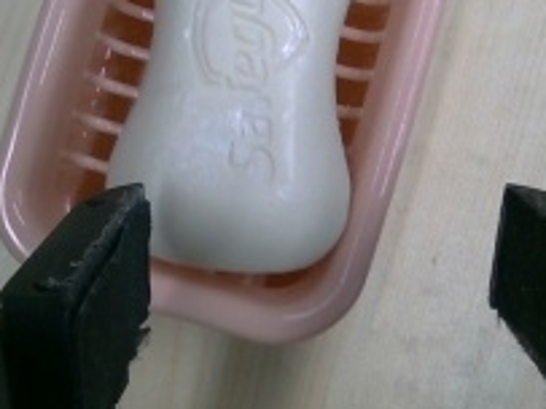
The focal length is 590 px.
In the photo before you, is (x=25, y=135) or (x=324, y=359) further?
(x=324, y=359)

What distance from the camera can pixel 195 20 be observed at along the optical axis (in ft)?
0.371

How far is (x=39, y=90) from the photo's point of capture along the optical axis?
128 mm

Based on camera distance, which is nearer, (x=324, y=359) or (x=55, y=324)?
(x=55, y=324)

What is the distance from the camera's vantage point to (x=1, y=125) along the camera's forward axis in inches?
6.15

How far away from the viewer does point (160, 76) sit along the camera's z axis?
115mm

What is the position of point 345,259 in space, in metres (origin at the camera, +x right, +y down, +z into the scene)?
(0.016, 0.012, 0.127)

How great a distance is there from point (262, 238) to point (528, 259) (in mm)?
49

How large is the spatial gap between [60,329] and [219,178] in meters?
0.052

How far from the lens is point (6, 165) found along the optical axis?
0.127 m

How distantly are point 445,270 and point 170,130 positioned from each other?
8.7cm

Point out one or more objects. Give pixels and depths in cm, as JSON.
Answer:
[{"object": "pink soap dish", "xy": [420, 68], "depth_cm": 12.9}]

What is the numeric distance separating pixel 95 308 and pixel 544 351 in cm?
6.4

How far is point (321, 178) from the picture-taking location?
117 mm

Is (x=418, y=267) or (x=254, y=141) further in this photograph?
(x=418, y=267)

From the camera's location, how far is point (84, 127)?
142mm

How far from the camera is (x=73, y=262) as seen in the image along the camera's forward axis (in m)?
0.072

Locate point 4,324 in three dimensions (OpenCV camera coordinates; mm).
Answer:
(-31, 14, 68)
